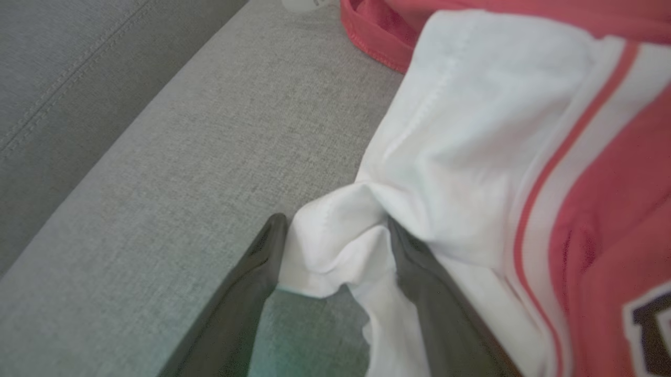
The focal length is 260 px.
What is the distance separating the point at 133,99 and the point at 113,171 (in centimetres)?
16.4

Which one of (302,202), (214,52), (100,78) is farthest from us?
(100,78)

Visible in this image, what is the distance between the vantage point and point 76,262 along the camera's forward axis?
4.45 inches

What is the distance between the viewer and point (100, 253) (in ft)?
0.371

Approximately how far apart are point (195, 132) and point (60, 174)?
0.185 meters

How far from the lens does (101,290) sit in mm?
106

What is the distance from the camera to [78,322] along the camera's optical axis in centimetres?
10.1

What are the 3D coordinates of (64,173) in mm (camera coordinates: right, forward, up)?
(-240, 216, 24)

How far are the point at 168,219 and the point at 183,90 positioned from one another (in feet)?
0.288

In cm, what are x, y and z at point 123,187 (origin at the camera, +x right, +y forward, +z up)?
(-10.8, 12.8, 0.6)

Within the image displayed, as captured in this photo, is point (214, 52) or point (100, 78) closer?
point (214, 52)

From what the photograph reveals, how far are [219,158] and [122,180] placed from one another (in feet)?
0.179

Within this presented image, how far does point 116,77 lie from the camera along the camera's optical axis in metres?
0.235

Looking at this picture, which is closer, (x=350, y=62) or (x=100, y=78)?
(x=350, y=62)

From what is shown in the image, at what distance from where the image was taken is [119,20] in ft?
0.761

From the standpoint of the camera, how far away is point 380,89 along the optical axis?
134mm

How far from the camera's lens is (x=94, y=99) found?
22.5cm

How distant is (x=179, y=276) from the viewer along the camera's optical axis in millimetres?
104

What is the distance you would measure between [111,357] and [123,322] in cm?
1.3

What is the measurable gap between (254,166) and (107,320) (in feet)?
0.290

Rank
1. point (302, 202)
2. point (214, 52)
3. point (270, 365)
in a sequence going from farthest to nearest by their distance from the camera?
point (214, 52)
point (302, 202)
point (270, 365)

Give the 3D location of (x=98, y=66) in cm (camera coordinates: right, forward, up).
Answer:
(-21.8, 22.4, 12.3)

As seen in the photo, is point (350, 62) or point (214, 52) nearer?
point (350, 62)
